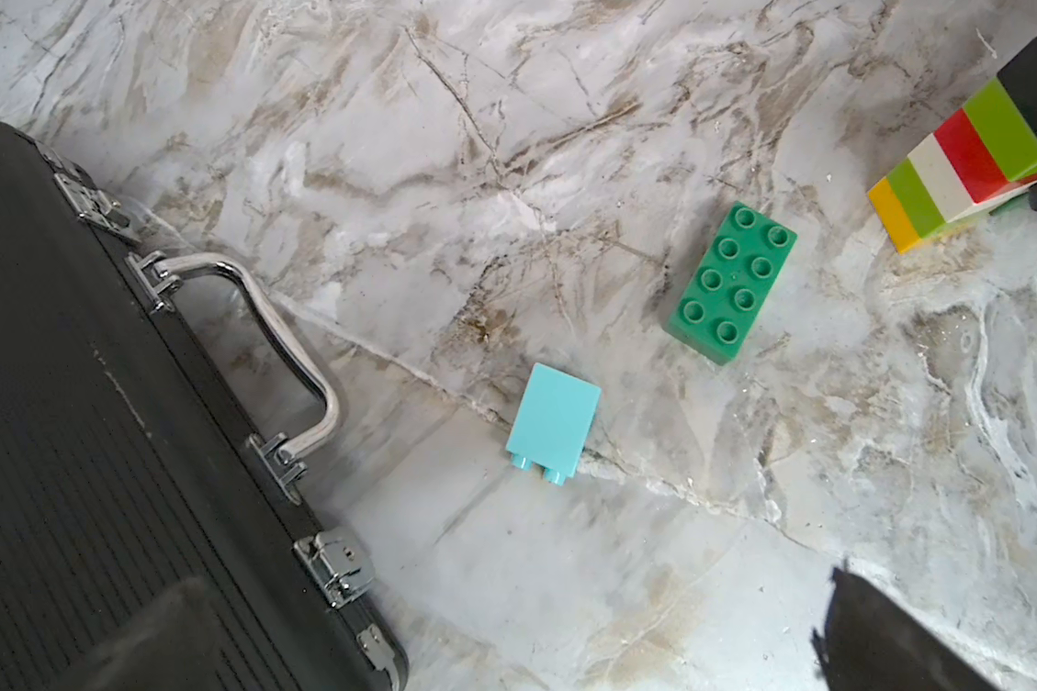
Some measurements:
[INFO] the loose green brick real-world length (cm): 6.8
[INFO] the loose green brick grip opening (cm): 3.2
